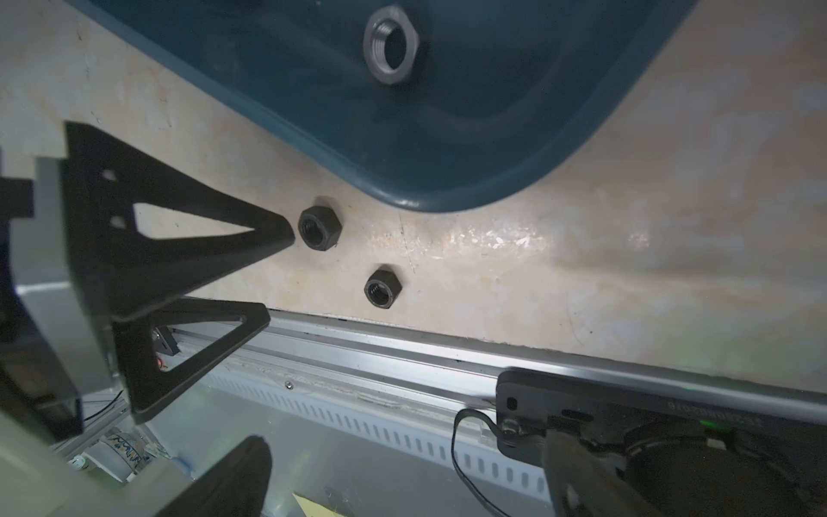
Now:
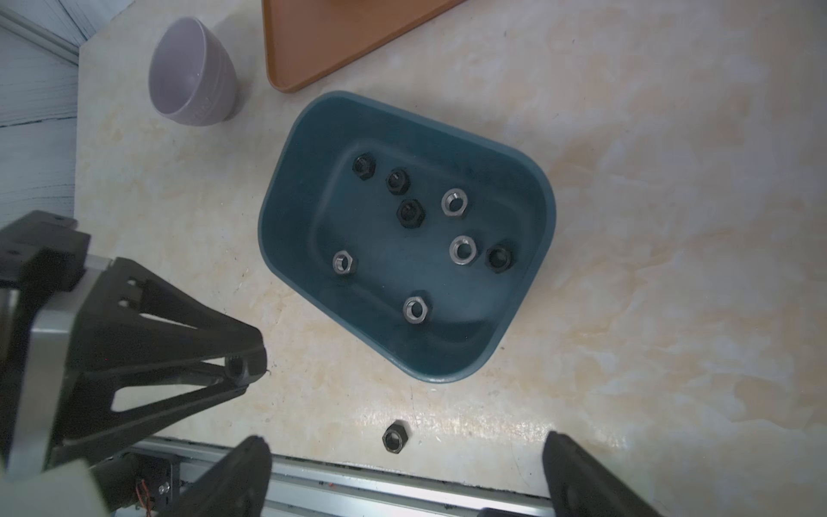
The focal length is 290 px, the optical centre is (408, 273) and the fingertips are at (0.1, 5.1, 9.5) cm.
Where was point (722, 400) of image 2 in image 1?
out of view
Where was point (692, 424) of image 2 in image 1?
out of view
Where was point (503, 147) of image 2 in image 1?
out of view
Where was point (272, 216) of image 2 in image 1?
out of view
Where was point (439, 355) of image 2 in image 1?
[445, 151]
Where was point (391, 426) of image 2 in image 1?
[376, 274]
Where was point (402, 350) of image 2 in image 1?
[374, 153]
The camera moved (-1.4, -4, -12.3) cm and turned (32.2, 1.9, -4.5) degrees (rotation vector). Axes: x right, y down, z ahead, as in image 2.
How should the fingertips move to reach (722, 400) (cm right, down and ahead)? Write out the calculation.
In image 1: out of view, so can't triangulate
Estimated depth ~ 19.4 cm
Right of the camera ~ 21.2 cm
Down from the camera ~ 7.9 cm
Offset = (right, down, depth) - fingertips = (21.2, 7.9, 19.4) - (0.1, 5.1, 9.5) = (21.1, 2.8, 9.9) cm
Would the fingertips close on that exact spot? no
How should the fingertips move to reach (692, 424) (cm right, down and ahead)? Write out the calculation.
In image 1: out of view, so can't triangulate
Estimated depth ~ 19.9 cm
Right of the camera ~ 19.6 cm
Down from the camera ~ 9.6 cm
Offset = (right, down, depth) - fingertips = (19.6, 9.6, 19.9) - (0.1, 5.1, 9.5) = (19.5, 4.5, 10.4) cm
Would the fingertips close on that exact spot? no
